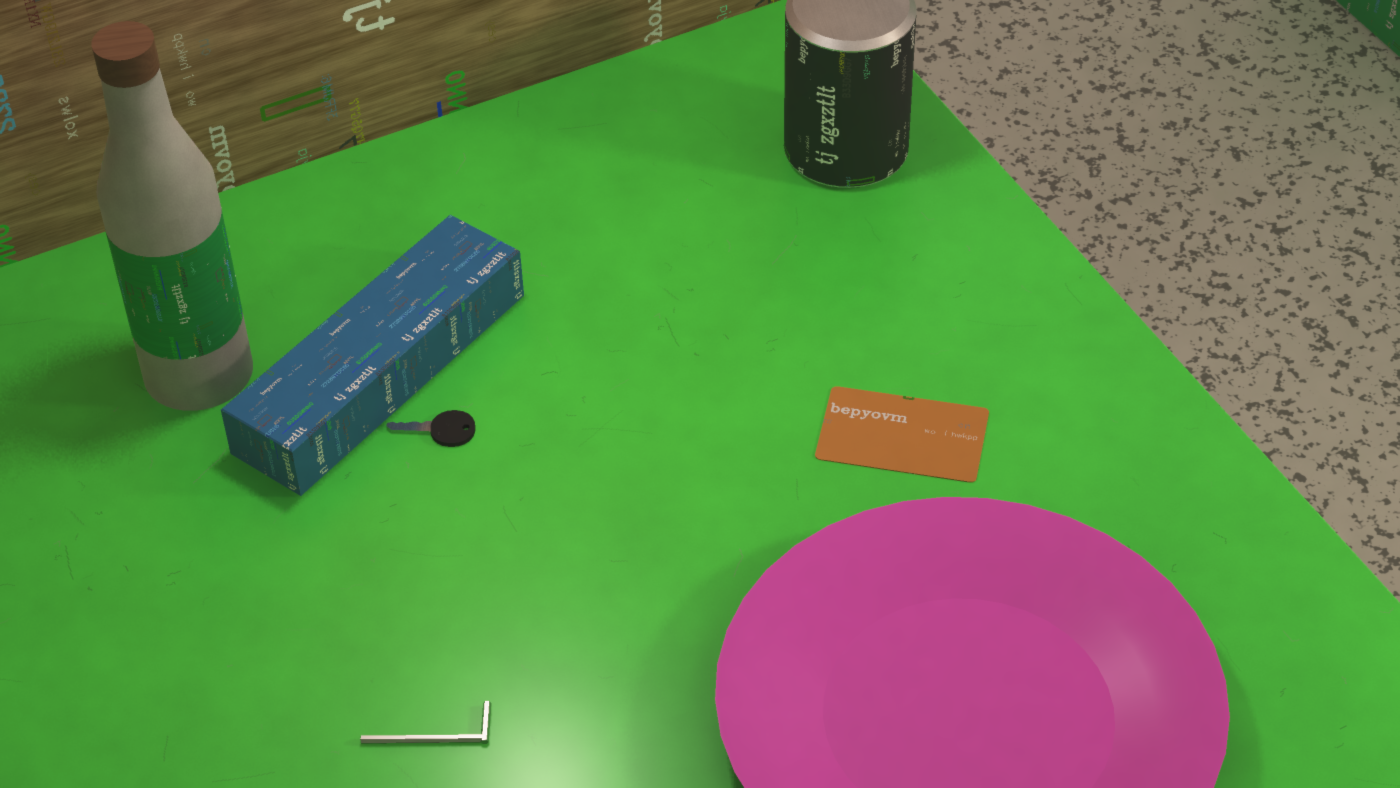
In camera coordinates, the hex key at column 438, row 738 has a depth of 1.23 meters.
The range from the camera to the point at column 199, row 23 is 1.42 meters.
Of the can at column 848, row 88 and the point at column 841, row 754, nearest the camera position is the point at column 841, row 754.
